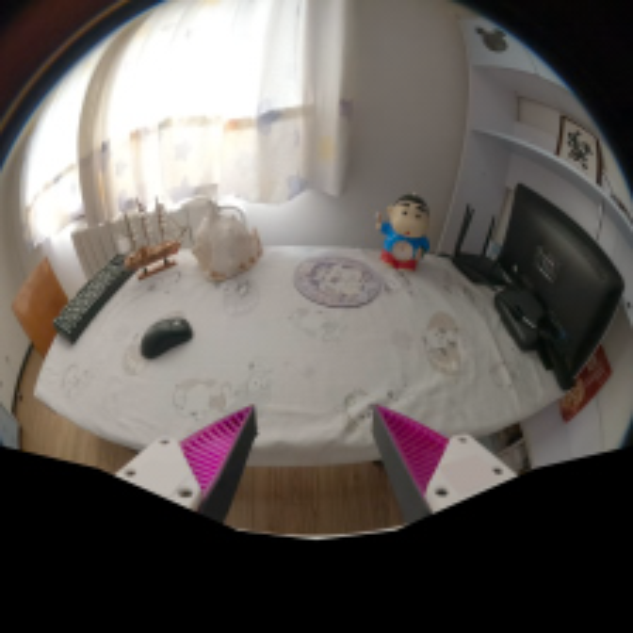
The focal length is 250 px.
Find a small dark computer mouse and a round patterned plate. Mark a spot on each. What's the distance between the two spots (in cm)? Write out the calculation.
Small dark computer mouse: pixel (168, 337), depth ≈ 42.6 cm
Round patterned plate: pixel (337, 281), depth ≈ 63.0 cm
Offset in the image plane ≈ 37.3 cm
Depth offset = 63.0 − 42.6 = 20.4 cm
Straight-line distance = √(offset in the image plane² + depth offset²) = √(37.3² + 20.4²) = 42.5 cm
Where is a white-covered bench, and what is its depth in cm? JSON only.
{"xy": [312, 354], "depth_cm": 46.1}
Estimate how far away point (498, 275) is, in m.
0.70
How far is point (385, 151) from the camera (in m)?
0.71
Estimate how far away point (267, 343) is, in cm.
47.2
